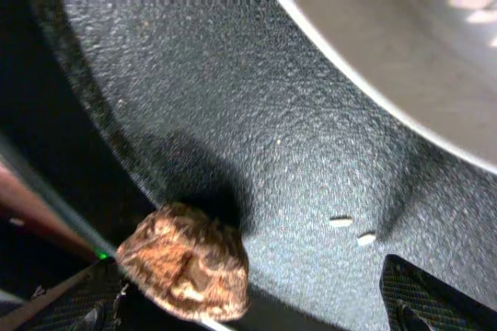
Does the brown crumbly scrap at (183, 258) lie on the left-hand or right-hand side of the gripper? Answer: left
